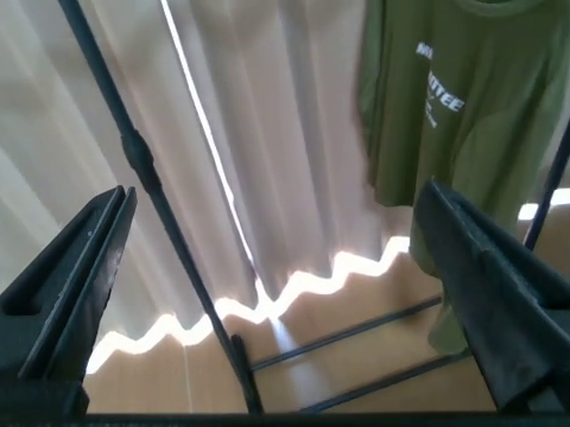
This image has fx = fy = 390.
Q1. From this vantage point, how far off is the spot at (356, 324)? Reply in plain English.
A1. The spot at (356, 324) sits 116.2 centimeters from the camera.

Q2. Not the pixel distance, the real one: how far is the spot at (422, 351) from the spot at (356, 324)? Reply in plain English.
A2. The spot at (356, 324) lies at a distance from the spot at (422, 351) of about 18.3 centimeters.

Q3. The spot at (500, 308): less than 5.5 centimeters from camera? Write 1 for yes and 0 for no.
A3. 0

